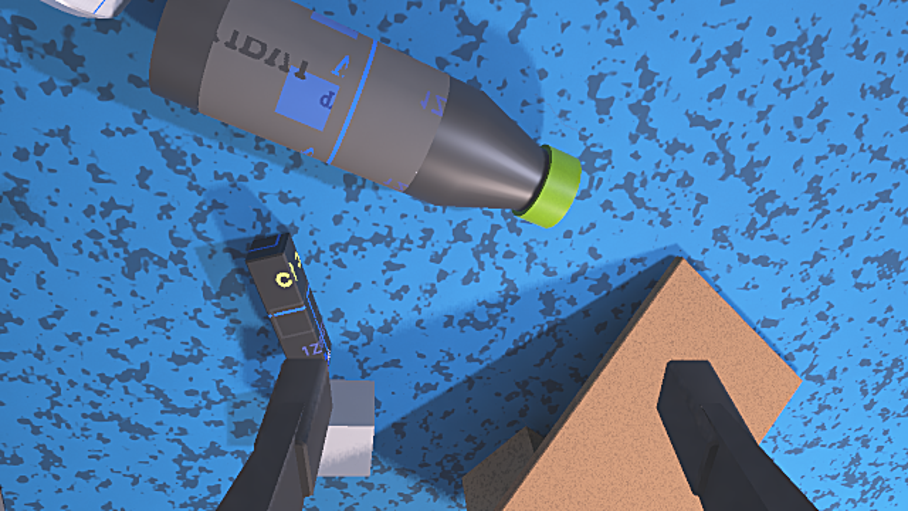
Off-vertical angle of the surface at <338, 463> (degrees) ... 90 deg
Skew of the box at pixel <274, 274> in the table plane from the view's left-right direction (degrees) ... 79 deg
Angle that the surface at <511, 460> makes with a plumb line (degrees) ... 0 deg
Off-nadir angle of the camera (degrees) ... 29 deg
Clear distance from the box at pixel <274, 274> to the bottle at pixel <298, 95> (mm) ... 45 mm
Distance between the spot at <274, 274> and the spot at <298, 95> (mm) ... 85 mm
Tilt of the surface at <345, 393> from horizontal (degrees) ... 90 deg
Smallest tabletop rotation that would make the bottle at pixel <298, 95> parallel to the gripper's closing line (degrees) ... 25 deg
